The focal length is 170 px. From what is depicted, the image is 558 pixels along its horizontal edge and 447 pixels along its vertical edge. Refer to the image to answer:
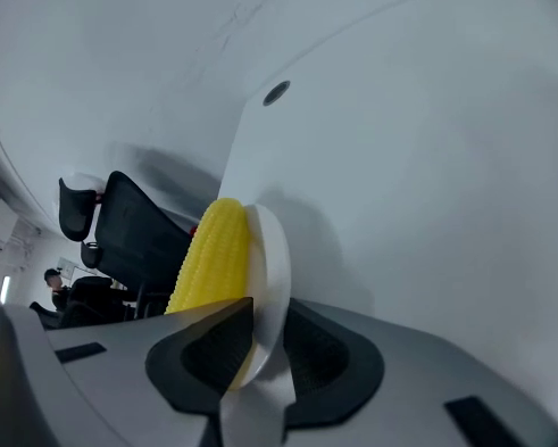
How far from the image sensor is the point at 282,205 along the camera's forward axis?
0.159m

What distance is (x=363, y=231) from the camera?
102 mm

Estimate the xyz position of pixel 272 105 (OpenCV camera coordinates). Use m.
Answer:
(-0.010, -0.219, 0.280)

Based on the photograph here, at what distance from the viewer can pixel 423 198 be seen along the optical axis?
8.4 centimetres

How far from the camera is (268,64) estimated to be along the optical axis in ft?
1.059

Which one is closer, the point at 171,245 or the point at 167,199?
the point at 171,245

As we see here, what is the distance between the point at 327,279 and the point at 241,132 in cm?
33.5

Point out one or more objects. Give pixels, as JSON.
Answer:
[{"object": "white plate", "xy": [269, 254]}]

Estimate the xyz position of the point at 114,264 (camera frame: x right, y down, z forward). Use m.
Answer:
(-1.249, 0.331, 0.982)

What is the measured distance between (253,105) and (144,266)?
99.9 cm

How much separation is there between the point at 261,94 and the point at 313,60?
0.144m

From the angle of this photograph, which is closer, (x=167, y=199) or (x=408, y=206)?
(x=408, y=206)

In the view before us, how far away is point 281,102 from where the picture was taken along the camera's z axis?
0.846ft

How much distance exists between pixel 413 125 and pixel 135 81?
2.136ft

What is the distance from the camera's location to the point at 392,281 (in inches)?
3.19

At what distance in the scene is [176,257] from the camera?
0.766 metres

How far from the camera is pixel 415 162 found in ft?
0.302

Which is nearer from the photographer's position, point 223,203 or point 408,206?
point 408,206
